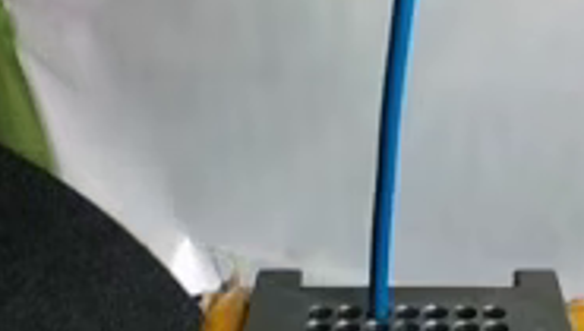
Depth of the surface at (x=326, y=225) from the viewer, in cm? About 56 cm.
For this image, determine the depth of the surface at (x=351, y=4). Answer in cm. About 47 cm.
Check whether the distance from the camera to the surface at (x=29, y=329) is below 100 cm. Yes.
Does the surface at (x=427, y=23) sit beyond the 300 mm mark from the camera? Yes.
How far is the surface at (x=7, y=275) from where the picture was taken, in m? About 0.58 m.
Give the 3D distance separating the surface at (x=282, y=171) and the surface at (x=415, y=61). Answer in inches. About 5 in.
